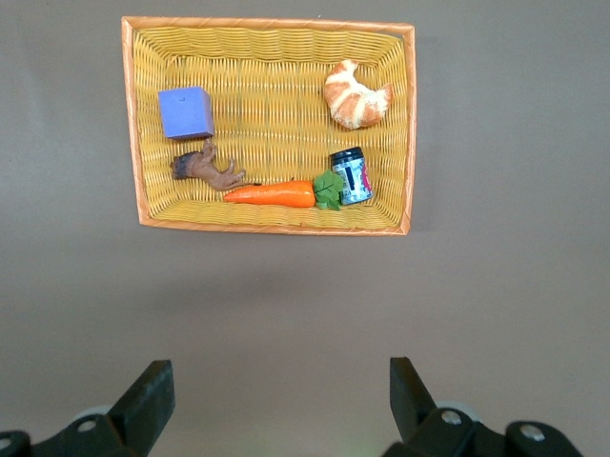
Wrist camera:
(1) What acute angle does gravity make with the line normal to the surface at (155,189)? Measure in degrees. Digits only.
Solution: 67
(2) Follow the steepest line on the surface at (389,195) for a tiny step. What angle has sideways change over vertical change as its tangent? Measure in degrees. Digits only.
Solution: 28
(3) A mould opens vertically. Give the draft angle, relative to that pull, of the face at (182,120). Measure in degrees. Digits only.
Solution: 85
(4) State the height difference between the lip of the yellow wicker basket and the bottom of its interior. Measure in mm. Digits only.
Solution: 69
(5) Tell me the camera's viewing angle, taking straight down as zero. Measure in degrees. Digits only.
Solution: 9
